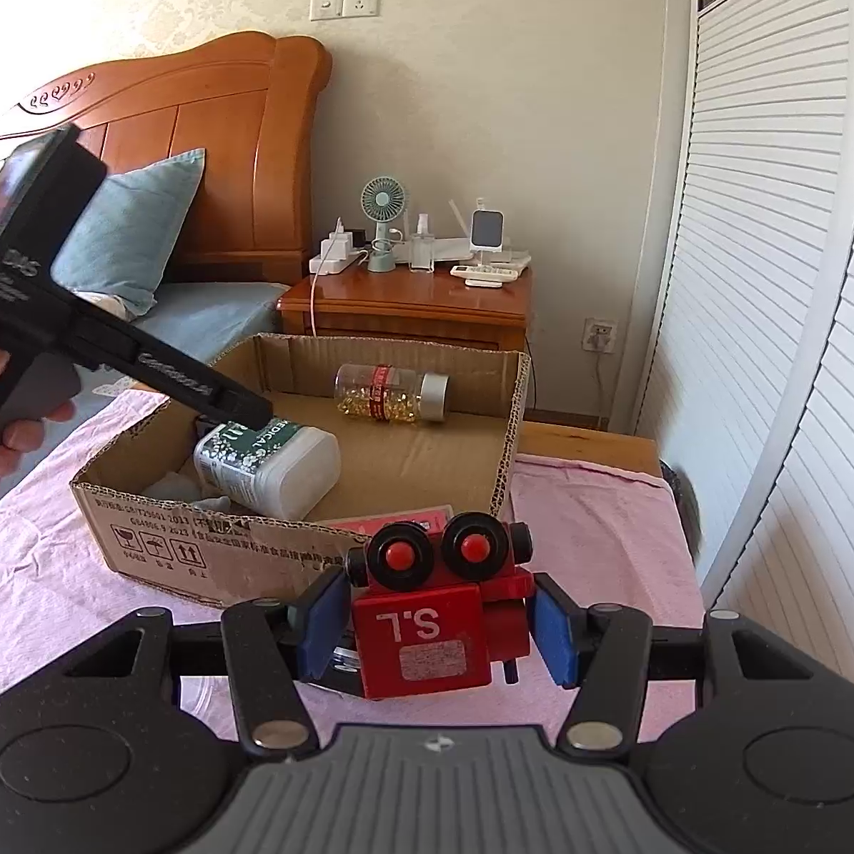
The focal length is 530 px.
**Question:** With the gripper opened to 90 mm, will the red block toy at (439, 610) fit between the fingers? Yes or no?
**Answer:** Yes

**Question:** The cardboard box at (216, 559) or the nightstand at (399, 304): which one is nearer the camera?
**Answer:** cardboard box

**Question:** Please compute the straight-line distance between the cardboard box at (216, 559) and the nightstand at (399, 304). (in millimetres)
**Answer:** 760

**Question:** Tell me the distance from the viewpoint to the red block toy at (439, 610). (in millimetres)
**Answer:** 121

